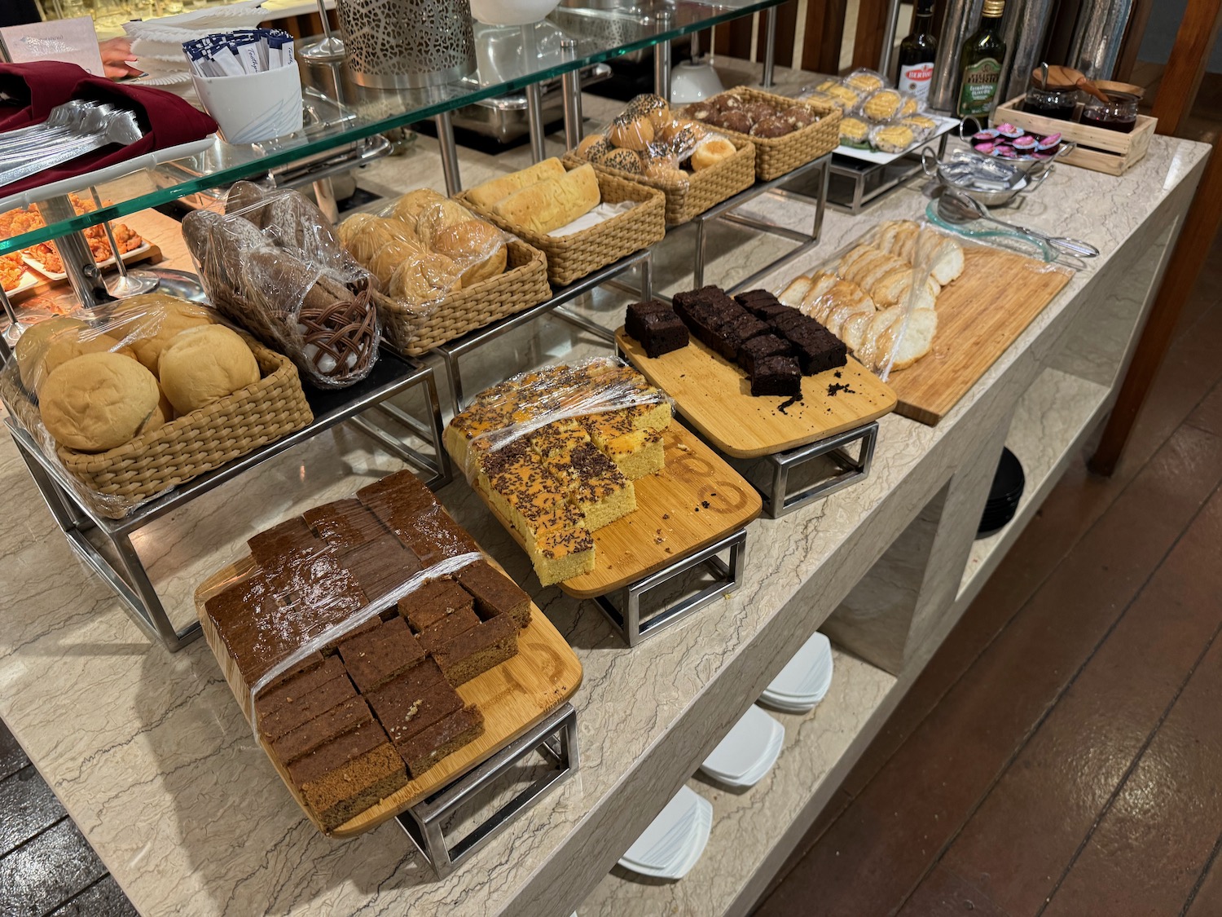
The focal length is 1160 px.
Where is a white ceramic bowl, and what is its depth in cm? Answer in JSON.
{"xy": [253, 104], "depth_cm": 112.9}
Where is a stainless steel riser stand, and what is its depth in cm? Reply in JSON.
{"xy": [539, 310], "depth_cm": 126.0}
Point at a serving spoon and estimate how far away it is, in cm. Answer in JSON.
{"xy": [979, 212], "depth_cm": 173.4}
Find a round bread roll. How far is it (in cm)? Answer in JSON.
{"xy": [98, 401], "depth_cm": 98.1}
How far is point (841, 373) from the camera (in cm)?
128.6
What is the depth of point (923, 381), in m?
1.384
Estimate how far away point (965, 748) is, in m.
1.881
